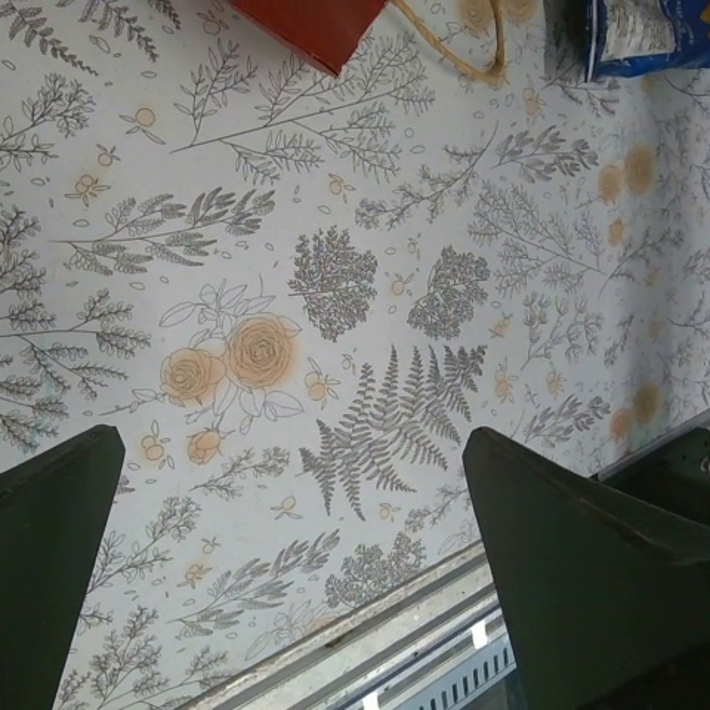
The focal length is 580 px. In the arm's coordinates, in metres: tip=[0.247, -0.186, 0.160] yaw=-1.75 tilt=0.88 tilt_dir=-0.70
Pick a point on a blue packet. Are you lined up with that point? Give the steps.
Blue packet: pixel (638, 37)
Spot straight below the gripper: (133, 363)
Error right in the image ~ 0.363 m
Error up in the image ~ 0.213 m
Image right, in the arm's axes = (cos(yaw), sin(yaw)) = (cos(-1.75), sin(-1.75)) = (-0.178, -0.984)
Image up, in the arm's axes = (-sin(yaw), cos(yaw)) = (0.984, -0.178)
Move = error right * image right + error up * image up = 0.363 * (-0.178, -0.984) + 0.213 * (0.984, -0.178) = (0.145, -0.395) m
Goal = tip + move = (0.247, -0.186) + (0.145, -0.395) = (0.392, -0.581) m
Length of the move = sqrt(0.145**2 + (-0.395)**2) = 0.421 m
Lined up (within 0.02 m)? 0.421 >= 0.02, so no
